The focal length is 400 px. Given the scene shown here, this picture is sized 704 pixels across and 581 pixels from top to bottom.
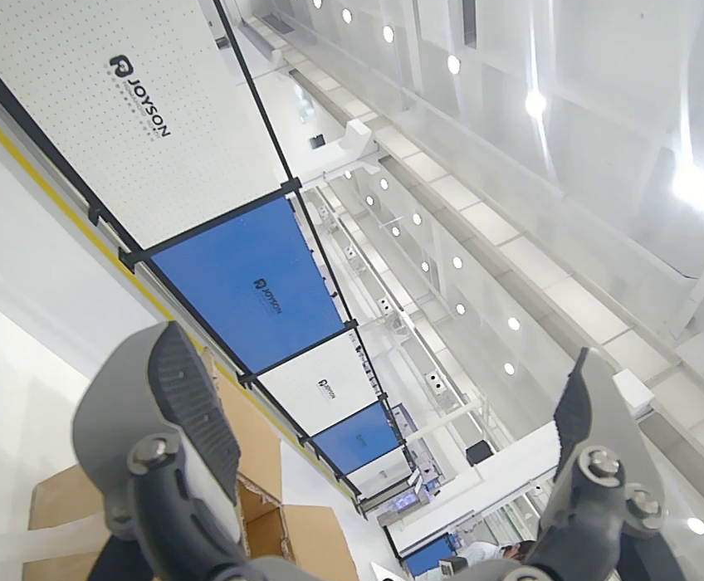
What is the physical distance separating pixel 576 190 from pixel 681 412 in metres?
2.857

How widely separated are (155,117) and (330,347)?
79.26 inches

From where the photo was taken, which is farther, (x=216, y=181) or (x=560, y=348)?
(x=560, y=348)

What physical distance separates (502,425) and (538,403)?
2.190 ft

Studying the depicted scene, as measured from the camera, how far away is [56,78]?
76.59 inches

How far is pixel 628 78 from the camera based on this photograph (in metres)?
3.534

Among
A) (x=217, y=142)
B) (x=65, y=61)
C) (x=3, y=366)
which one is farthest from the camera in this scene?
(x=217, y=142)

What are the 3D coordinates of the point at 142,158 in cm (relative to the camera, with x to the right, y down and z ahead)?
(-111.3, -70.0, 223.7)

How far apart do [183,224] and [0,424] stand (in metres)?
2.209

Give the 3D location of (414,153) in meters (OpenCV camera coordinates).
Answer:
(1.174, -2.546, 7.577)

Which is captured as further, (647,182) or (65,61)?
(647,182)

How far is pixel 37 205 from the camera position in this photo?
190.8 centimetres

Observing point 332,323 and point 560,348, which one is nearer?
point 332,323

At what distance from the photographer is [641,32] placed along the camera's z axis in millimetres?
3240

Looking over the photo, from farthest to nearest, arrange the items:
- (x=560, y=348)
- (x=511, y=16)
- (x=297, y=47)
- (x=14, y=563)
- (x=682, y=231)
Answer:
(x=297, y=47) > (x=560, y=348) > (x=511, y=16) > (x=682, y=231) > (x=14, y=563)

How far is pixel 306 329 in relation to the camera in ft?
10.606

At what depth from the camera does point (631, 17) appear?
3.255 m

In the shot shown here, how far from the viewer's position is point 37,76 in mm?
1918

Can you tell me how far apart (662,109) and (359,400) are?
3837 mm

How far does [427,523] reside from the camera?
16.092 feet

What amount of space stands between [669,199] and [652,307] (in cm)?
133.3

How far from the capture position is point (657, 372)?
4270 mm

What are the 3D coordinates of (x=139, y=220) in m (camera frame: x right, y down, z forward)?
(-1.209, -0.398, 2.379)
